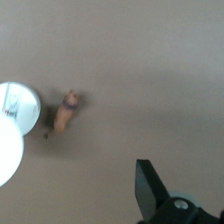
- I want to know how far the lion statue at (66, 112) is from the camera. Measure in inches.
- 20.8 inches
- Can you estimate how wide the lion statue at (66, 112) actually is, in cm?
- 3.3 centimeters
